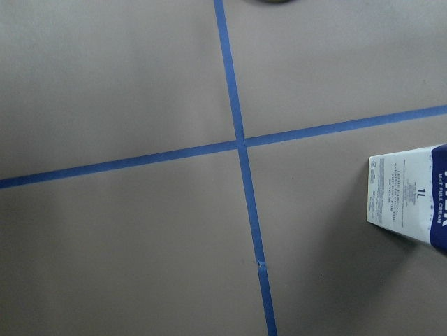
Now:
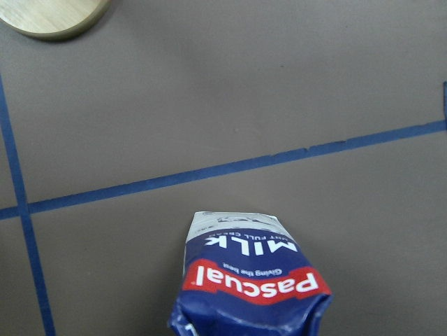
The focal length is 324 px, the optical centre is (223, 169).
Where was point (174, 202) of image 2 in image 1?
[370, 141]
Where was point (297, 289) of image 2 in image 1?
out of view
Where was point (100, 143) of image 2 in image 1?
[309, 89]
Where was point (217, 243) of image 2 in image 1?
out of view
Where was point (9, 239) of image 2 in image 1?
[227, 168]
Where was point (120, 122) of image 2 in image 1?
[327, 71]
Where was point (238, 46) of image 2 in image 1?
[429, 11]
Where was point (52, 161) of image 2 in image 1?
[267, 103]
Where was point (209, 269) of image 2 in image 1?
out of view
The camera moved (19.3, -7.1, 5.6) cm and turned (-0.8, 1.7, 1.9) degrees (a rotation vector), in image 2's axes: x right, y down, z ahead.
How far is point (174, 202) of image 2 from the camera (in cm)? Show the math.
In image 1: (370, 141)
Lens distortion: small
Corrected for the turn = (370, 141) rotated by (0.8, -1.7, -1.9) degrees = (358, 132)
Shift in x = 358 - 174 = 184 px
Pixels from centre = 358 - 223 = 135 px
Depth = (focal length * move right - pixels from centre * move ahead) / shift = (324 * 19.3 - 135 * 5.6) / 184 = (6253.2 - 756) / 184 = 5497.2 / 184 = 29.9 cm
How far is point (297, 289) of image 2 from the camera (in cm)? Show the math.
In image 1: out of view, so can't triangulate
Depth by eye: about 15.6 cm
